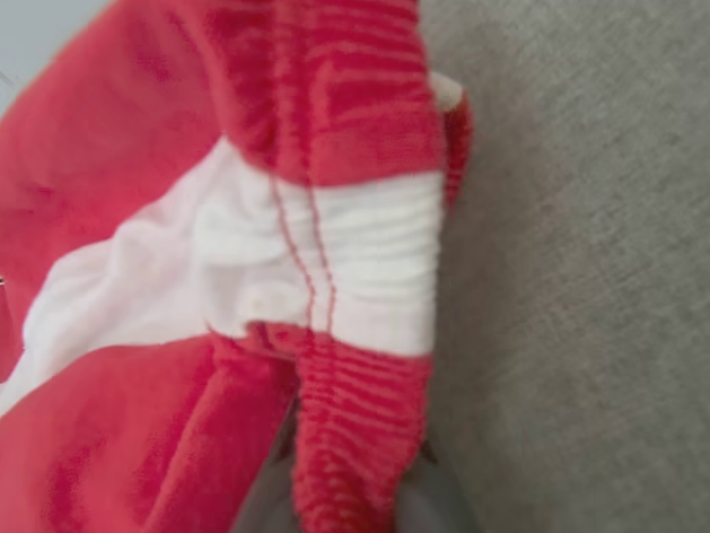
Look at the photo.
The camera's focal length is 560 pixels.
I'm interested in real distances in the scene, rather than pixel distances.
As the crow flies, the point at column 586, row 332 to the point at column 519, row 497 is 1.0 in.
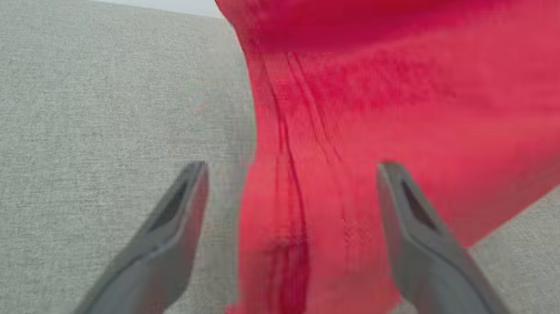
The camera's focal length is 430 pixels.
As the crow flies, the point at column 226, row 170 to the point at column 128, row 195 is 2.2 in.
